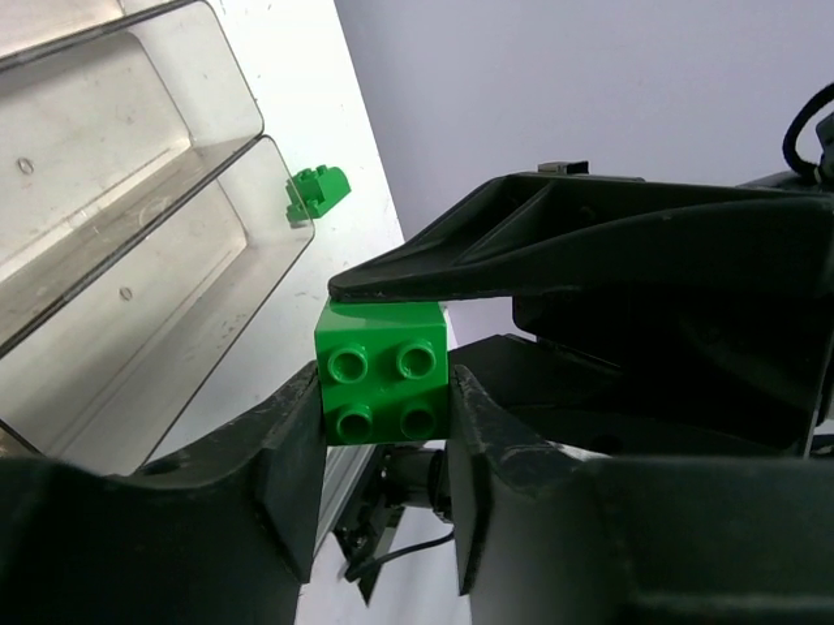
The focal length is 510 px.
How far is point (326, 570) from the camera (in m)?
0.459
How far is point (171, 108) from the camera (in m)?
0.330
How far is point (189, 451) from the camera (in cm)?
8.3
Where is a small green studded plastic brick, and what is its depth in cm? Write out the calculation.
Pixel: (386, 376)
Edges: (381, 304), (381, 443)
Size in pixels = 443 - 304 = 139 px
True size ~ 3.6 cm
Distance = focal length * true size / size in pixels = 510 * 3.6 / 139 = 13.2 cm
